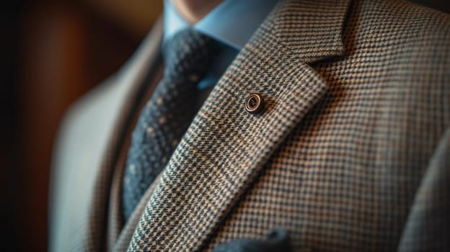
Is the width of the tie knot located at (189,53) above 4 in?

no

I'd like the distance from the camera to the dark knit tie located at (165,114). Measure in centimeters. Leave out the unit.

50.7

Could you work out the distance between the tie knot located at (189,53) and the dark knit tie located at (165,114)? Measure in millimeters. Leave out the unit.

63

